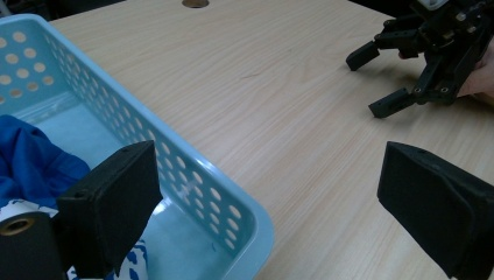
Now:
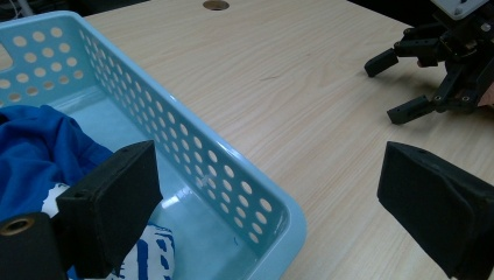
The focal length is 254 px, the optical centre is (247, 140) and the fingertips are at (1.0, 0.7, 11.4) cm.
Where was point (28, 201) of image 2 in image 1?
out of view
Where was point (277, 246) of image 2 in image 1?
[246, 253]
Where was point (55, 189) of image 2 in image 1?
[9, 207]
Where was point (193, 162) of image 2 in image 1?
[166, 168]
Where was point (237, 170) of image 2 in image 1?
[204, 177]
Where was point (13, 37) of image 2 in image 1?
out of view
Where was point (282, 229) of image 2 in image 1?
[251, 235]
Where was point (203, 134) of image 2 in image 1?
[170, 141]
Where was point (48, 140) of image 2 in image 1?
[5, 153]
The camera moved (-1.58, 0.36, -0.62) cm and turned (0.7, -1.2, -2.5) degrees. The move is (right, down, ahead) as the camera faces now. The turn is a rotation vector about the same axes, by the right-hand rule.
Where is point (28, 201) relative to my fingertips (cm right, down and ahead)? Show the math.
In image 1: out of view, so can't triangulate
Estimated depth ≈ 13.3 cm
Right of the camera = (x - centre x) * depth / focal length = (28 - 247) * 13.3 / 254 = -11.5 cm
Down from the camera = (y - centre y) * depth / focal length = (201 - 140) * 13.3 / 254 = 3.2 cm
Offset = (right, down, depth) - fingertips = (-11.5, 3.2, 13.3) - (1.0, 0.7, 11.4) = (-12.5, 2.5, 1.9) cm
Between the fingers? no
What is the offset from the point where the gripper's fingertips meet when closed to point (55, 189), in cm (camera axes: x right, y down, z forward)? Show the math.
In image 1: (9, 207)
Lens distortion: small
With the camera's turn undone = (9, 207) rotated by (-0.7, 1.2, 2.5) degrees = (15, 199)
Shift in x = 15 - 55 = -40 px
Pixels from centre = 15 - 247 = -232 px
Depth = (focal length * move right - pixels from centre * move ahead) / shift = (254 * (-1.58) - (-232) * (-0.62)) / (-40) = (-401.32 - 143.84) / (-40) = -545.16 / (-40) = 13.6 cm
Right of the camera = (x - centre x) * depth / focal length = (55 - 247) * 13.6 / 254 = -10.3 cm
Down from the camera = (y - centre y) * depth / focal length = (189 - 140) * 13.6 / 254 = 2.6 cm
Offset = (right, down, depth) - fingertips = (-10.3, 2.6, 13.6) - (1.0, 0.7, 11.4) = (-11.3, 1.9, 2.2) cm
Between the fingers? no
